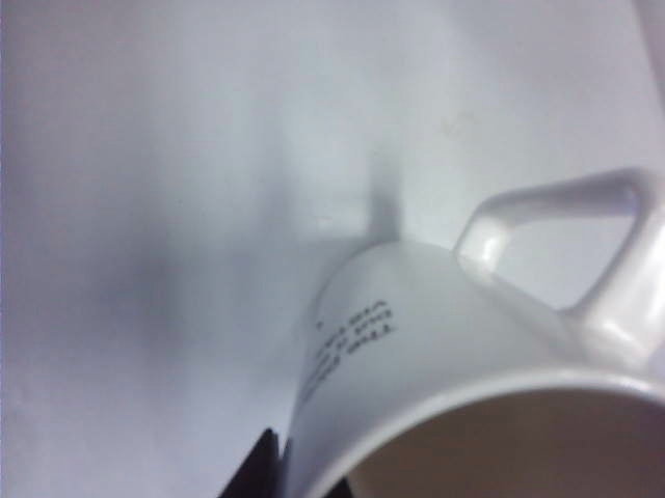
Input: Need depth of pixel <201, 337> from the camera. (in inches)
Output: 7.0 in
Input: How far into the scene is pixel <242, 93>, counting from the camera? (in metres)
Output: 0.179 m
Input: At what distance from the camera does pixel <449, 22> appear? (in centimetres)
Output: 20.2 cm
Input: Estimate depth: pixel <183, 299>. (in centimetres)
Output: 17.6 cm
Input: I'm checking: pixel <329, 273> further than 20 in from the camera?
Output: no
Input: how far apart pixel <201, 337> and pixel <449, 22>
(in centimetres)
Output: 16.5 cm
